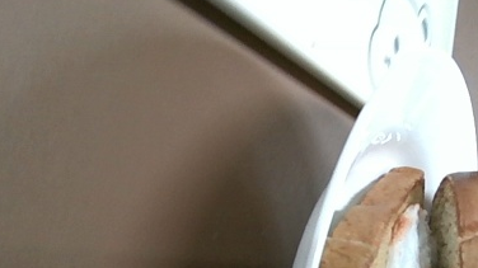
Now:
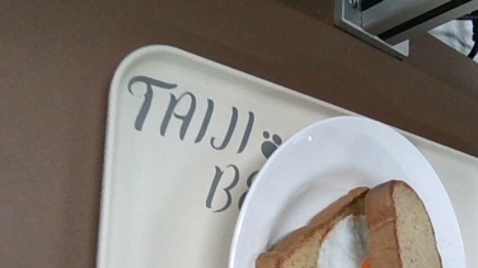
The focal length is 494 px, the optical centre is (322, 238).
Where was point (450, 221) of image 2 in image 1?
out of view
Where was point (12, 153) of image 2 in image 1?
out of view
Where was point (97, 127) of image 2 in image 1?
out of view
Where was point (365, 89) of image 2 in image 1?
out of view
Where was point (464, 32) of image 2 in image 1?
out of view
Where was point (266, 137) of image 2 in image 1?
out of view
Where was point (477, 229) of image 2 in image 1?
out of view
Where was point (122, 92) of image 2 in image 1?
out of view
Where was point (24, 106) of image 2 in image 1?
out of view
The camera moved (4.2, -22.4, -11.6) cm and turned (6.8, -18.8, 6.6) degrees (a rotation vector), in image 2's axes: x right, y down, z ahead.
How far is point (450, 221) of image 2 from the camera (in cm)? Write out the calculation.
In image 1: out of view, so can't triangulate
Depth ≈ 39.9 cm
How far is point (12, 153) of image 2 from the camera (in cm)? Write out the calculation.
In image 1: out of view, so can't triangulate
Depth ≈ 22.8 cm
